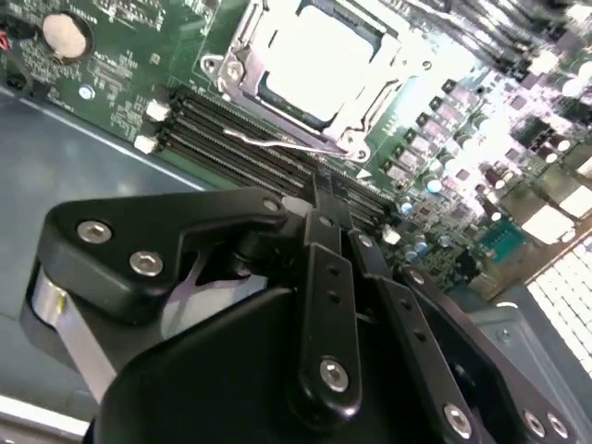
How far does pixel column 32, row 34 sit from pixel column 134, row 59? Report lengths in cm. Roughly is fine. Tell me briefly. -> Estimated: 5 centimeters.
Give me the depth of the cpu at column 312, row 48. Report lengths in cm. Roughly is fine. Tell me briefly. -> Looks like 17 centimeters.
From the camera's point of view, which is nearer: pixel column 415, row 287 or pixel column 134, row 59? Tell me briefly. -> Pixel column 415, row 287.
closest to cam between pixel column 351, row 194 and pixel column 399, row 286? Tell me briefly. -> pixel column 399, row 286
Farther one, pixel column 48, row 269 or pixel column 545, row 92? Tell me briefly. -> pixel column 545, row 92
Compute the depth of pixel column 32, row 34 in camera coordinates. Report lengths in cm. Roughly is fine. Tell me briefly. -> It's about 18 centimeters away.
